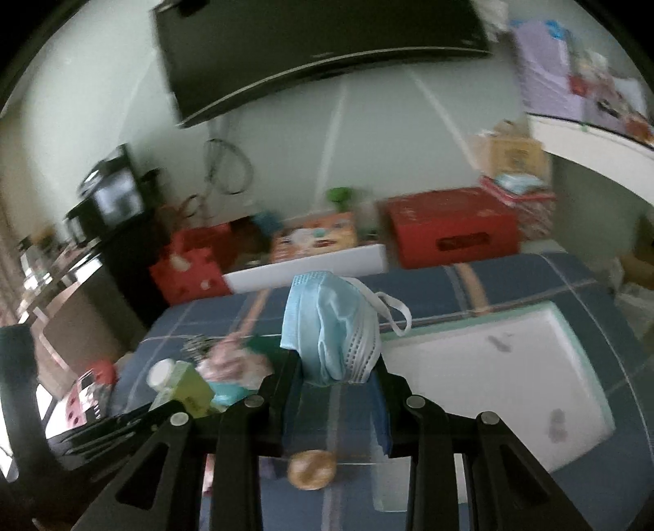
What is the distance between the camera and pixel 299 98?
0.610m

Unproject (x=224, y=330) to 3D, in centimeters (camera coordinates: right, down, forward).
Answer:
(-22.9, 9.0, 50.0)

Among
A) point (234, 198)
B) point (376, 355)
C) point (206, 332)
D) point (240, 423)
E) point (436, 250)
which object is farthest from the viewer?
point (234, 198)

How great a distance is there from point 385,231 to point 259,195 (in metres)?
0.450

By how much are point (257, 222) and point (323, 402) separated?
2.168 ft

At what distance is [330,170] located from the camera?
29.53 inches

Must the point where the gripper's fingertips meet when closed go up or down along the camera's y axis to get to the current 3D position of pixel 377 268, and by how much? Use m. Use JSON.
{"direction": "up", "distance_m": 0.083}

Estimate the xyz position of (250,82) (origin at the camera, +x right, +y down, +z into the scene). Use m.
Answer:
(-0.208, -0.531, 0.460)

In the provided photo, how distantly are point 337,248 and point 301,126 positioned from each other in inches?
16.83

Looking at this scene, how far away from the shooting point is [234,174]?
764mm

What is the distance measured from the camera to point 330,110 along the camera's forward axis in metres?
0.631

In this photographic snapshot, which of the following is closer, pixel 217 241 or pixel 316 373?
pixel 316 373

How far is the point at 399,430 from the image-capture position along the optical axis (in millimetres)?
65

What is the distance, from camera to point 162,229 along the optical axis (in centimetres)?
78.5

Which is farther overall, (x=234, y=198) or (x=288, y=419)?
(x=234, y=198)

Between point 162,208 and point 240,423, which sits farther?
point 162,208

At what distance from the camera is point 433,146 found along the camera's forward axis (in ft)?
2.164

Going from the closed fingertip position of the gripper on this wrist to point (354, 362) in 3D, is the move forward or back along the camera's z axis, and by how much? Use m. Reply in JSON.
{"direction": "back", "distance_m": 0.031}

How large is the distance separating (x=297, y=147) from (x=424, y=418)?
2.703 ft

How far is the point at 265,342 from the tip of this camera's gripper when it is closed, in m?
0.294

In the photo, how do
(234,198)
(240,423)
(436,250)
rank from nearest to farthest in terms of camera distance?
1. (240,423)
2. (436,250)
3. (234,198)

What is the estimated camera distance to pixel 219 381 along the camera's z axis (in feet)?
0.834

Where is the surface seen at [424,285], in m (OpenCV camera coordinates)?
(0.177, -0.005, 0.457)

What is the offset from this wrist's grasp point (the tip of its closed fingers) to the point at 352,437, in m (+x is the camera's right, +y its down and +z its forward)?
(0.025, 0.144, 0.138)

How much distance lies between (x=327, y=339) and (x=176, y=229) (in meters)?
1.049

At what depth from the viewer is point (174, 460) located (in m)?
0.044

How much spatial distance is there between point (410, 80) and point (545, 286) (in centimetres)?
67.3
